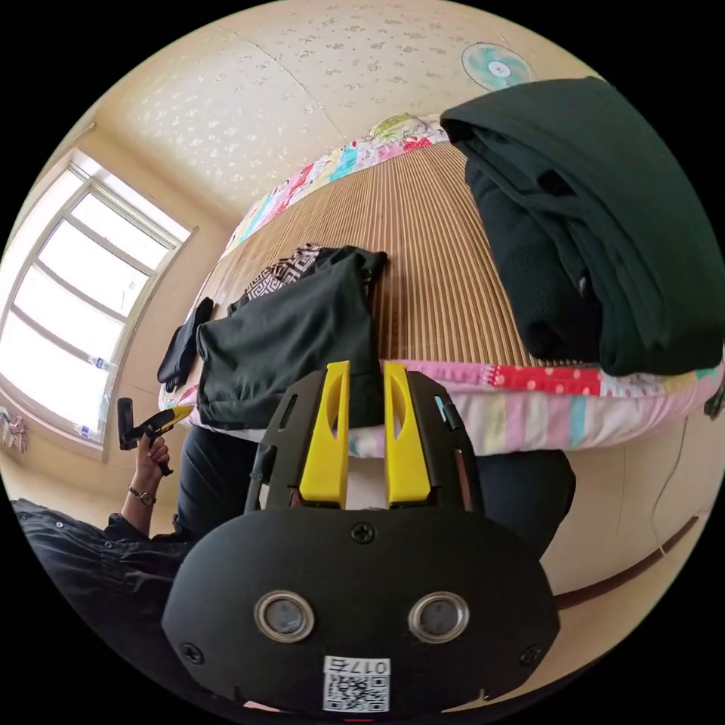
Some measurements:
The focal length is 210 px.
**Could you estimate how far the surface at (529, 362) is from the camera? Reply in plain English.**
The surface at (529, 362) lies at roughly 15.5 centimetres from the camera.

**Depth estimate for the surface at (311, 241), please. Reply in plain English.**
Seen from the camera, the surface at (311, 241) lies at a depth of 44.7 centimetres.

**What's the camera depth reading for the surface at (378, 209)? Reply in plain English.**
The camera's distance to the surface at (378, 209) comes out to 37.3 centimetres.

**is the surface at (320, 445) more distant from the lens than the surface at (518, 251)
(Y/N)**
N

